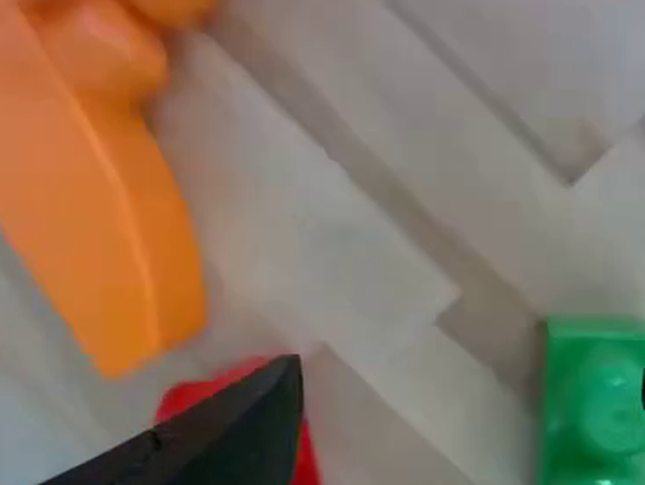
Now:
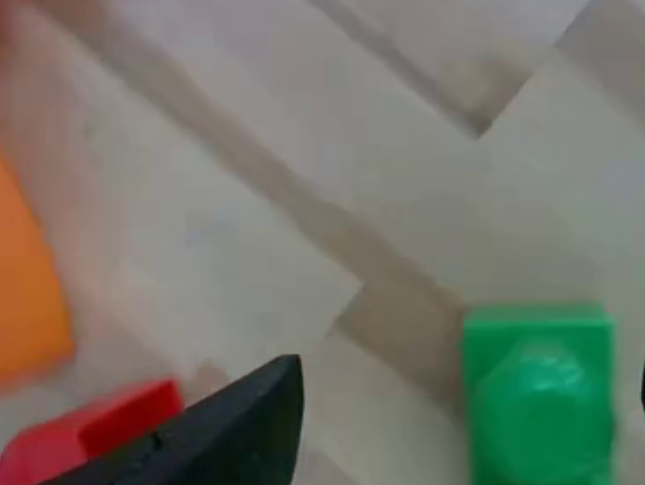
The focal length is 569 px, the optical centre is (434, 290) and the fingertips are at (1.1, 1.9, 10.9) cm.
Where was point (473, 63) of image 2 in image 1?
[570, 132]
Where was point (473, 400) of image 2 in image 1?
[552, 389]
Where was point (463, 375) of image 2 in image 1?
[544, 369]
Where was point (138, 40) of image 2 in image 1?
[299, 82]
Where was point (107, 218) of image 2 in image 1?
[251, 219]
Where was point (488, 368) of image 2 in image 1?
[572, 366]
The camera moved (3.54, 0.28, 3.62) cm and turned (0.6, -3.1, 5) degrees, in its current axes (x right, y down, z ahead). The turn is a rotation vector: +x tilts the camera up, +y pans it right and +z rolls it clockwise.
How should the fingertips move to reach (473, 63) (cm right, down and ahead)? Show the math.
Match in image 1: (570, 132)
Lens distortion: small
Without the rotation = (570, 132) rotated by (-0.6, 3.1, -5) degrees = (588, 124)
Disparity in x = 588 - 473 = 115 px
Pixels from centre = 588 - 434 = 154 px
Depth = (focal length * move right - pixels from centre * move ahead) / disparity = (569 * 3.54 - 154 * 3.62) / 115 = (2014.26 - 557.48) / 115 = 1456.78 / 115 = 12.7 cm
Right of the camera = (x - centre x) * depth / focal length = (473 - 434) * 12.7 / 569 = 0.9 cm
Down from the camera = (y - centre y) * depth / focal length = (63 - 290) * 12.7 / 569 = -5.1 cm
Offset = (right, down, depth) - fingertips = (0.9, -5.1, 12.7) - (1.1, 1.9, 10.9) = (-0.2, -7.0, 1.8) cm
Between the fingers? no
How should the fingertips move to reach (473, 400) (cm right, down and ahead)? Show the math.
Match in image 1: (552, 389)
Lens distortion: small
Without the rotation = (552, 389) rotated by (-0.6, 3.1, -5) degrees = (593, 384)
Disparity in x = 593 - 473 = 120 px
Pixels from centre = 593 - 434 = 159 px
Depth = (focal length * move right - pixels from centre * move ahead) / disparity = (569 * 3.54 - 159 * 3.62) / 120 = (2014.26 - 575.58) / 120 = 1438.68 / 120 = 12.0 cm
Right of the camera = (x - centre x) * depth / focal length = (473 - 434) * 12.0 / 569 = 0.8 cm
Down from the camera = (y - centre y) * depth / focal length = (400 - 290) * 12.0 / 569 = 2.3 cm
Offset = (right, down, depth) - fingertips = (0.8, 2.3, 12.0) - (1.1, 1.9, 10.9) = (-0.3, 0.4, 1.1) cm
Between the fingers? maybe
